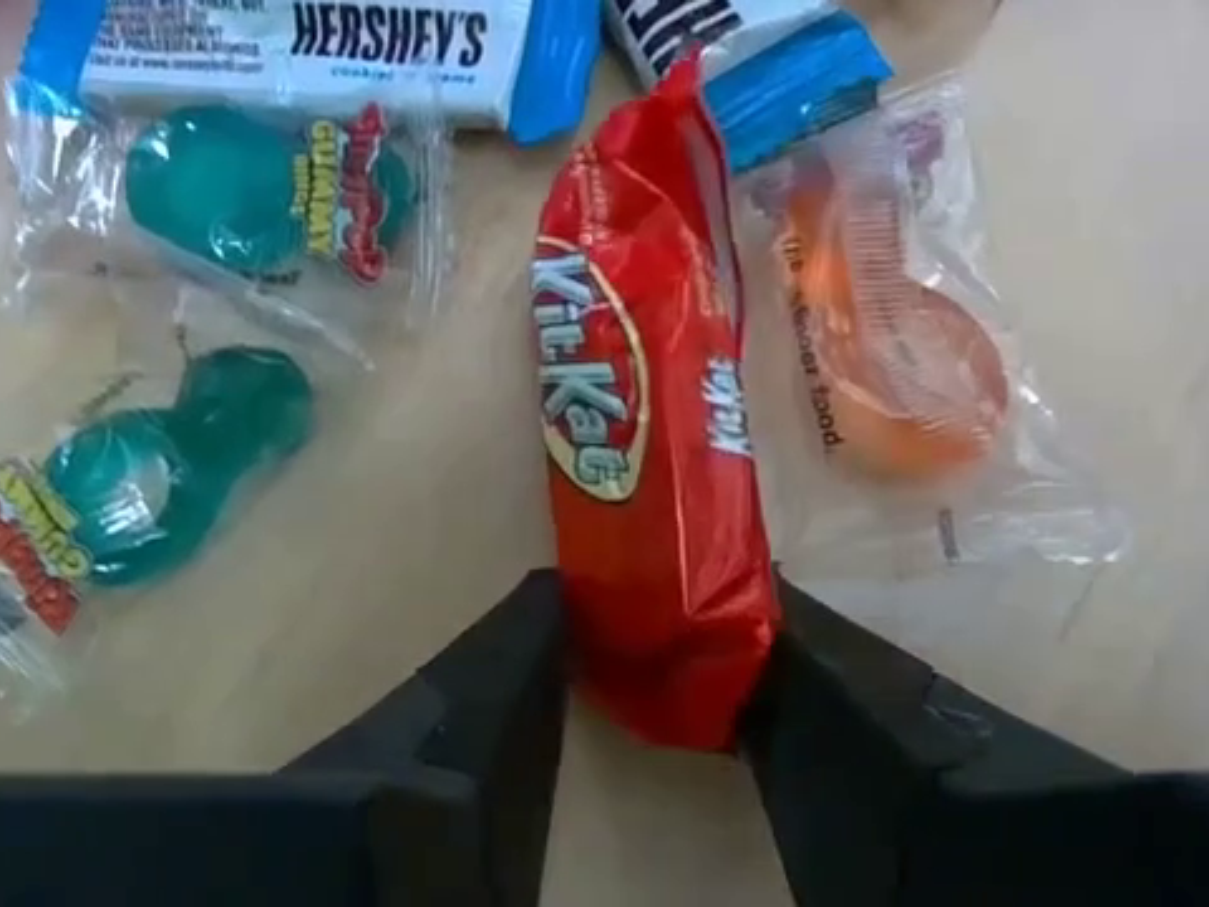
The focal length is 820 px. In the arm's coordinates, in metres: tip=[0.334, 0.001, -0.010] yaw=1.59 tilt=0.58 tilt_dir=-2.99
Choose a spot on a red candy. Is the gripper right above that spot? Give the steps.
Red candy: at (651, 439)
Spot straight below the gripper: (651, 603)
Error right in the image ≈ 0.000 m
Error up in the image ≈ 0.016 m
Image right, in the arm's axes = (cos(yaw), sin(yaw)) = (cos(1.59), sin(1.59)) = (-0.019, 1.000)
Image up, in the arm's axes = (-sin(yaw), cos(yaw)) = (-1.000, -0.019)
Move = error right × image right + error up × image up = 0.000 × (-0.019, 1.000) + 0.016 × (-1.000, -0.019) = (-0.016, 0.000) m
Target = tip + move = (0.334, 0.001) + (-0.016, 0.000) = (0.318, 0.001) m
Length of the move = √((-0.016)² + 0.000²) = 0.016 m
Lined up (within 0.02 m)? 0.016 < 0.02, so yes
